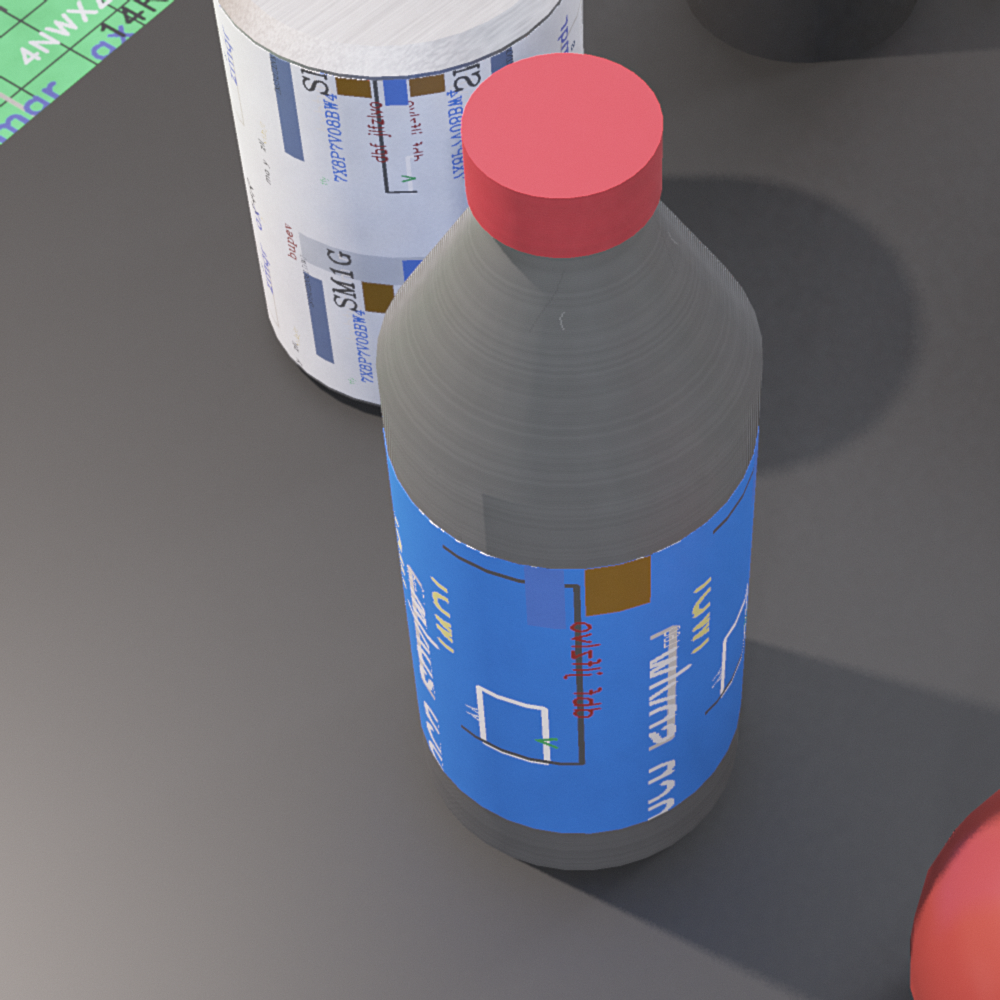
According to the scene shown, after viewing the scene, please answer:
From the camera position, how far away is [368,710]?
523 mm

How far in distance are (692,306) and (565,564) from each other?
0.048 m

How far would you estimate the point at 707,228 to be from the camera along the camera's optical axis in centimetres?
59.8

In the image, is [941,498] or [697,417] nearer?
[697,417]

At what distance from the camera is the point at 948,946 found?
17.01 inches

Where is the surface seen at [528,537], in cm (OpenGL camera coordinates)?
(0.5, -0.6, -41.0)

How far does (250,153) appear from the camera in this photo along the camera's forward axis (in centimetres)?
52.5

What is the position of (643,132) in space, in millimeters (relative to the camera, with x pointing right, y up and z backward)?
(21, 54, -377)

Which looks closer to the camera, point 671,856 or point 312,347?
point 671,856

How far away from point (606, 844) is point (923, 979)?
0.248 feet

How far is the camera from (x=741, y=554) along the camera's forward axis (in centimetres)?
44.5

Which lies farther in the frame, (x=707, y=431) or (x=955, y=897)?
(x=955, y=897)

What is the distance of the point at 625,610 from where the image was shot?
427 mm

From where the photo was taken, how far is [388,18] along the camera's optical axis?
48.5 cm

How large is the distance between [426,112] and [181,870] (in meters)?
0.156

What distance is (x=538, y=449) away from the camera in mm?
398

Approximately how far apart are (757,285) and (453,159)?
11.0 cm
